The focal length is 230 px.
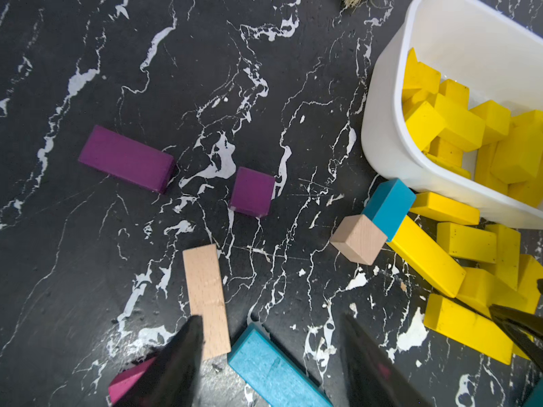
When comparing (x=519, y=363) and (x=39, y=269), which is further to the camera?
(x=519, y=363)

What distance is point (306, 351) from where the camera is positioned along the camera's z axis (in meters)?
0.20

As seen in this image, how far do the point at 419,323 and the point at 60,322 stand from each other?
0.30m

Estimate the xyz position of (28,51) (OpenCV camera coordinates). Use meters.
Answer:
(-0.190, -0.112, 0.176)

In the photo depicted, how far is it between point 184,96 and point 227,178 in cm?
7.8

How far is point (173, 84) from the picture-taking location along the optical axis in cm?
19.7

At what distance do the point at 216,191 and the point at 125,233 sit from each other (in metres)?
0.07

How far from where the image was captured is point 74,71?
0.18 m

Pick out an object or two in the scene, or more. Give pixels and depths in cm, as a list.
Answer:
- bare wooden plank (205,295): 17.0 cm
- blue block (270,370): 17.3 cm

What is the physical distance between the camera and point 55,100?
0.18 meters

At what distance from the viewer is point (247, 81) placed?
212 mm

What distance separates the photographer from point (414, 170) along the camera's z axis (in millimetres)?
183

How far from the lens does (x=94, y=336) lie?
164mm

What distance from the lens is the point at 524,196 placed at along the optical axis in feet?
0.77

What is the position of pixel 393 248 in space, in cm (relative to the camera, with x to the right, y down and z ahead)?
(11.7, 4.0, 21.9)

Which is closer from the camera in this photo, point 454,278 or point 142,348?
point 142,348

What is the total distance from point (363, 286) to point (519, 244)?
182 millimetres

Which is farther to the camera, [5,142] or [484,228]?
[484,228]
